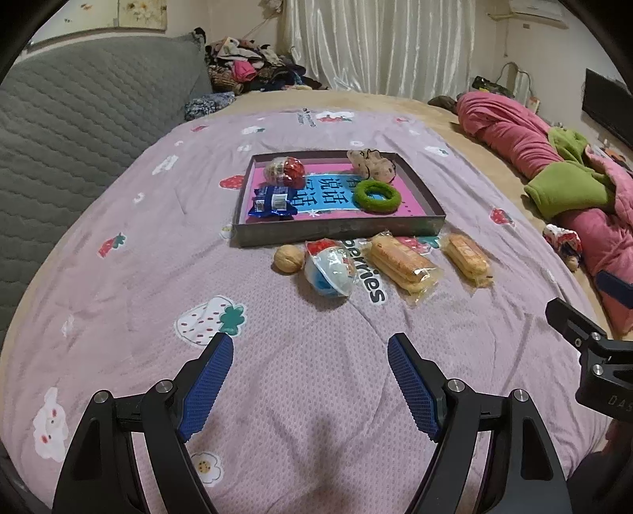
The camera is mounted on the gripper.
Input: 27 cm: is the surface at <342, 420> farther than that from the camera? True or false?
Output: False.
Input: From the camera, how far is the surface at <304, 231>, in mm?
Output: The surface at <304, 231> sits about 320 mm away.
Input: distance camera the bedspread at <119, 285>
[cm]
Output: It's roughly 25.7 cm from the lens.
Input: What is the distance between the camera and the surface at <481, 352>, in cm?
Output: Its depth is about 20.0 cm.
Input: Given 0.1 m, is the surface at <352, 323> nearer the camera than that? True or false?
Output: False.
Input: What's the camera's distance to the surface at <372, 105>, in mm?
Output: I'd say 982 mm.
